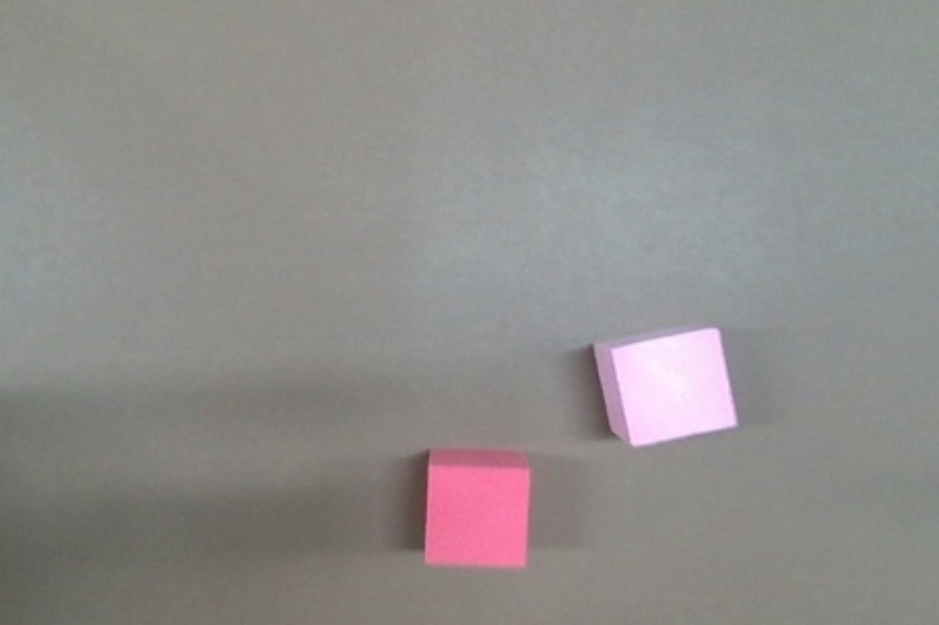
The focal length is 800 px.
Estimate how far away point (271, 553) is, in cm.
53.4
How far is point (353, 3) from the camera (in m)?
0.507
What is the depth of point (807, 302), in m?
0.512
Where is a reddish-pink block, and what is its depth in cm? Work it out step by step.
Position in the image: (479, 491)
Opposite edges: (428, 506), (527, 510)
Size in the image = sqrt((527 - 428)^2 + (510 - 506)^2) = 99 px
Actual size: about 5.8 cm
Depth = focal length * actual size / size in the image = 800 * 5.8 / 99 = 46.9 cm
